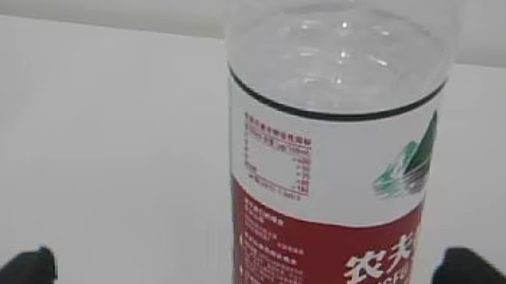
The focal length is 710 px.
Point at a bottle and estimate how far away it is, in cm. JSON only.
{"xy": [343, 16], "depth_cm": 16.9}
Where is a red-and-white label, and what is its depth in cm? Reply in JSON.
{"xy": [326, 185], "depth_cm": 18.8}
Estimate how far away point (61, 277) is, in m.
0.30
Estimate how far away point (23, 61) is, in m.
0.45
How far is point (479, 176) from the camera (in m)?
0.35
